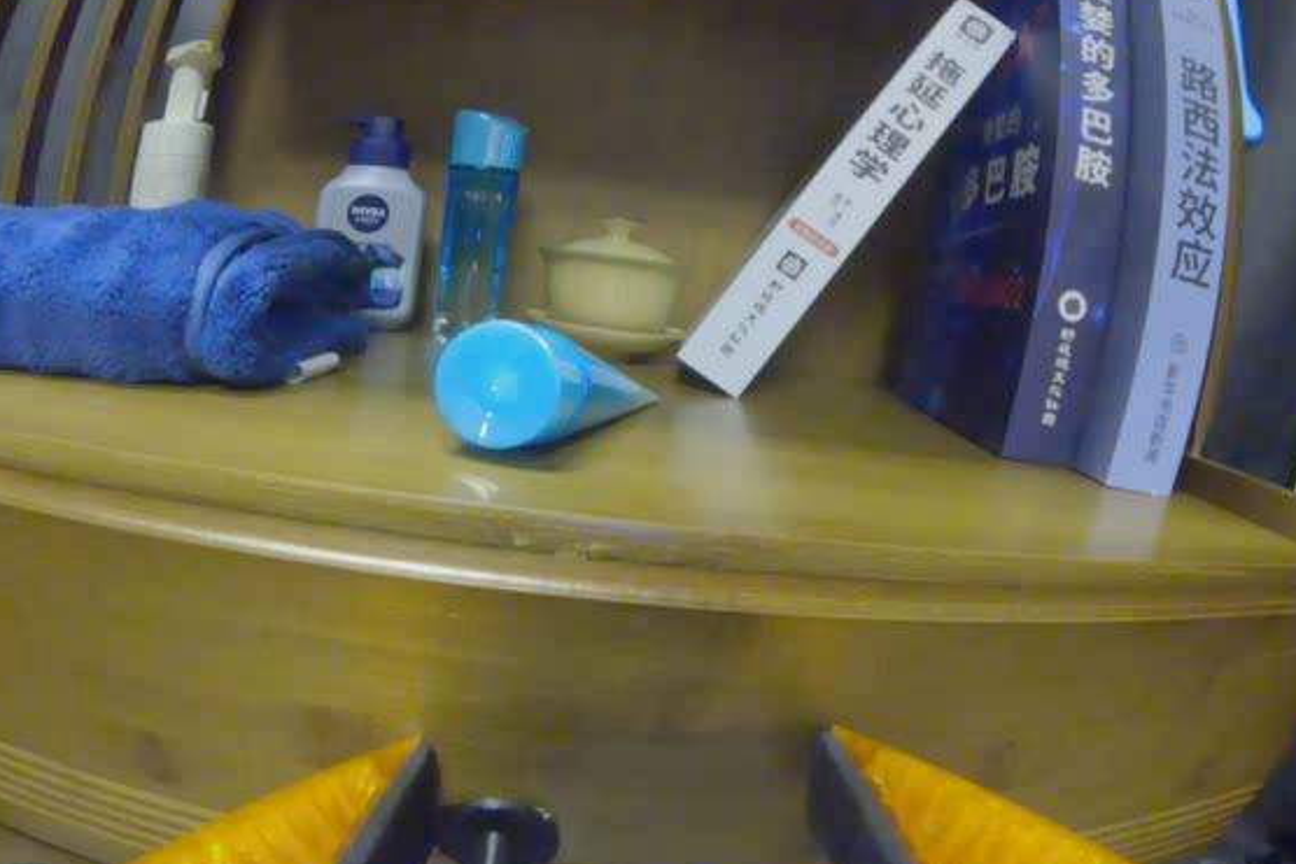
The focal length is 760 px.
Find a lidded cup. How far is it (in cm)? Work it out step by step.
Location: (611, 278)
Endpoints: (546, 289), (679, 289)
Size in pixels = 679 - 546 = 133 px
True size ≈ 6.8 cm
Depth = focal length · true size / size in pixels = 760 · 6.8 / 133 = 38.9 cm
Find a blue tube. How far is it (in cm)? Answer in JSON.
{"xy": [530, 385], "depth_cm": 17.1}
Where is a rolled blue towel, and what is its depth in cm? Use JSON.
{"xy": [122, 287], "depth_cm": 18.2}
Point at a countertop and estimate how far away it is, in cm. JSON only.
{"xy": [800, 490], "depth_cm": 18.3}
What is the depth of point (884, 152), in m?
0.294
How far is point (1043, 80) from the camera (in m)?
0.250
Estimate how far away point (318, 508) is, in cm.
13.7
